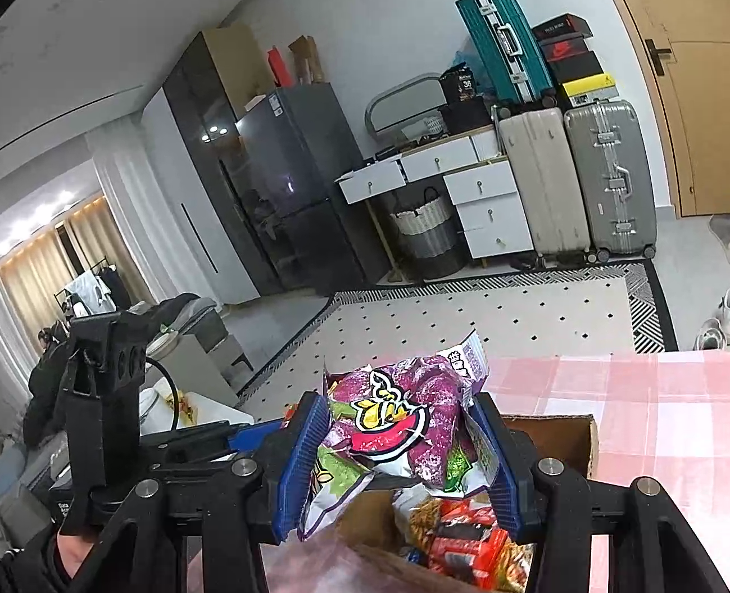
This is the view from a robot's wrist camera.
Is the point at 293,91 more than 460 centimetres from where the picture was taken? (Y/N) N
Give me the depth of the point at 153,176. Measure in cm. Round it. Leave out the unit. 344
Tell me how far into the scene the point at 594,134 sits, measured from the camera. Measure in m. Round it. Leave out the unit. 1.44
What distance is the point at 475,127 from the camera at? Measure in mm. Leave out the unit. 1870
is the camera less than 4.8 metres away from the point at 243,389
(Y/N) Y
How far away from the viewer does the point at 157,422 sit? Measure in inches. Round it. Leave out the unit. 27
